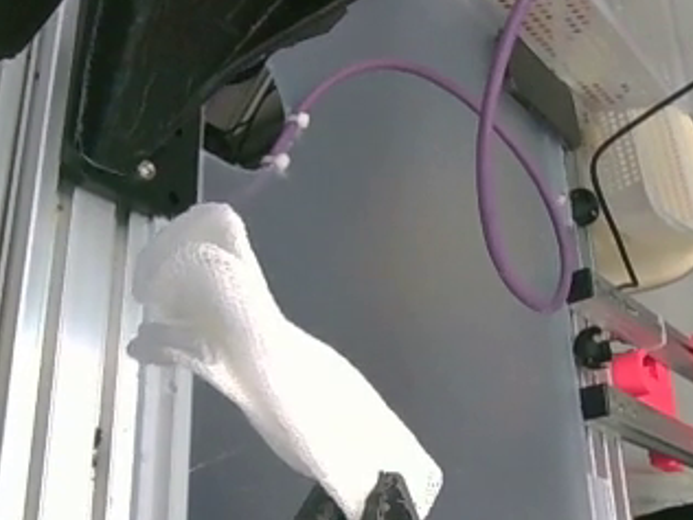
what is distance of the point at (630,352) to the camera
Use metres. Answer: 0.822 m
Report the point-to-point distance between the point at (542,242) and the point at (248,321). Use metres. Answer: 0.675 m
Which sits further from the lens, the point at (268,343) or the point at (542,378)? Answer: the point at (542,378)
How much farther from the viewer is the point at (542,242) than the point at (332,439)? Use metres. Answer: 0.648 m
